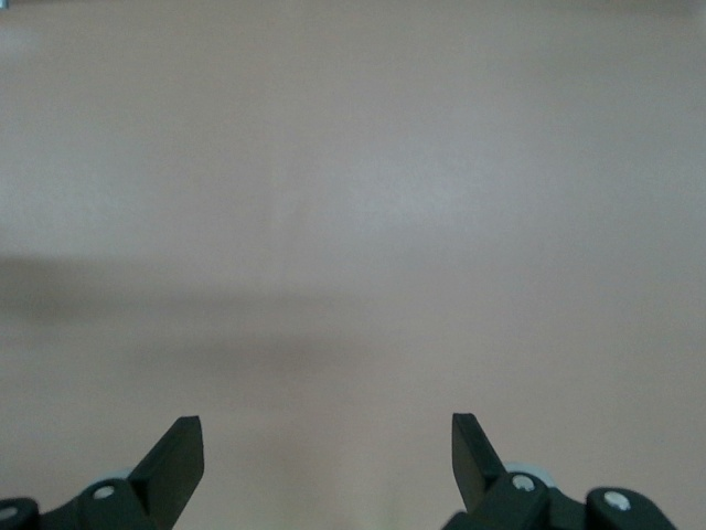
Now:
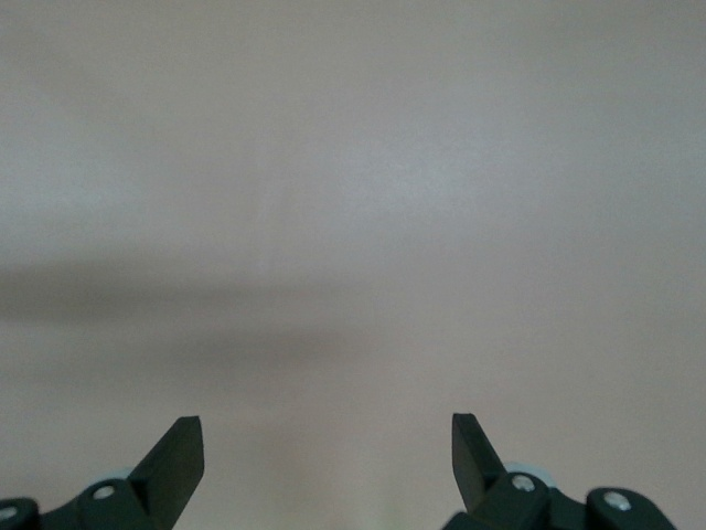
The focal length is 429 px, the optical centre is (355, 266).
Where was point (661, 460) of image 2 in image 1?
[647, 469]
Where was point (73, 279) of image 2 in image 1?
[93, 280]
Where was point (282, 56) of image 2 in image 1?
[300, 78]
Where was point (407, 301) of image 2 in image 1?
[410, 311]
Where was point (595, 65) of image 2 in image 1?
[590, 95]
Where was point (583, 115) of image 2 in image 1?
[578, 141]
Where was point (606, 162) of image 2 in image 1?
[599, 185]
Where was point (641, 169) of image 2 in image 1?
[632, 193]
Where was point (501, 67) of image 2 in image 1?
[504, 95]
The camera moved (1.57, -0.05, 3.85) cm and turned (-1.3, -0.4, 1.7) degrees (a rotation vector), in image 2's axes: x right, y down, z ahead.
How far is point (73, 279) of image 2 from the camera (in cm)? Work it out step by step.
In image 1: (93, 280)
Lens distortion: small
Corrected for the turn = (93, 280) rotated by (1.3, 0.4, -1.7) degrees = (98, 278)
Parallax in x = 98 − 73 = 25 px
Pixels from centre = 98 − 355 = -257 px
Depth = (focal length × move right − pixels from centre × move ahead) / parallax = (429 × 1.57 − (-257) × 3.85) / 25 = (673.53 − (-989.45)) / 25 = 1662.98 / 25 = 66.5 cm
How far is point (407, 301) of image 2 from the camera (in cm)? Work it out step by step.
In image 1: (410, 311)
Lens distortion: small
Corrected for the turn = (410, 311) rotated by (1.3, 0.4, -1.7) degrees = (414, 300)
Parallax in x = 414 − 407 = 7 px, too small to triangulate
Depth ≈ 66.4 cm
